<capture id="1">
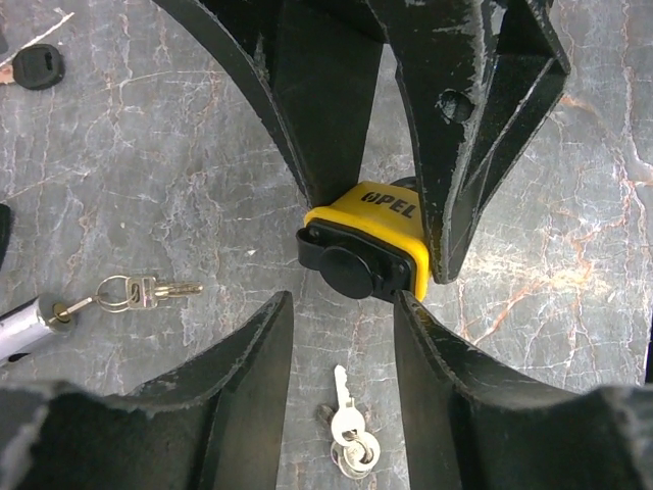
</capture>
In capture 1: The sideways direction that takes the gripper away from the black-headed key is right.
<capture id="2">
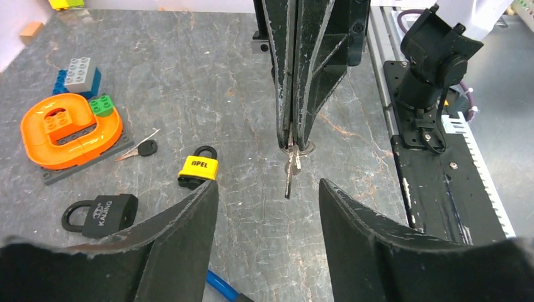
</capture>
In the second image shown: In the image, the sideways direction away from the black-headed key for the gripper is right.
